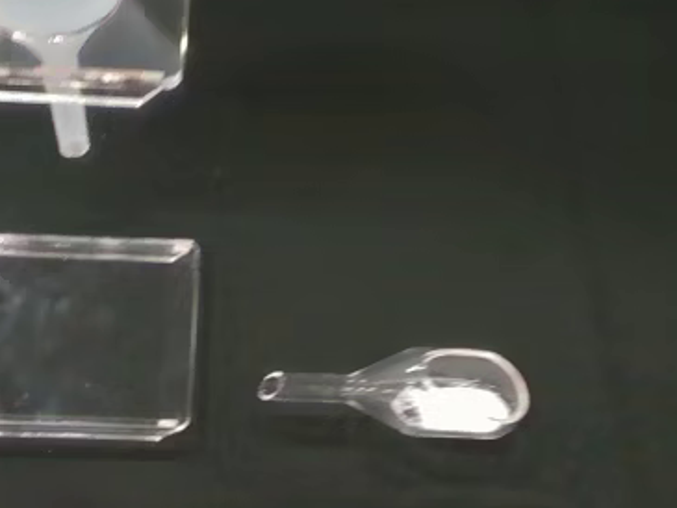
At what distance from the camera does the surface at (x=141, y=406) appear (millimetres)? 456
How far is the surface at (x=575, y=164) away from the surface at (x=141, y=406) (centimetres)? 24.7
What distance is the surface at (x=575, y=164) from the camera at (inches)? 22.2
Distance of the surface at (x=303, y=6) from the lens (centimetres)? 62.0
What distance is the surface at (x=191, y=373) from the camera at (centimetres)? 46.7
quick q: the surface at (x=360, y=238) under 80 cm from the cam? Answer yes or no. yes
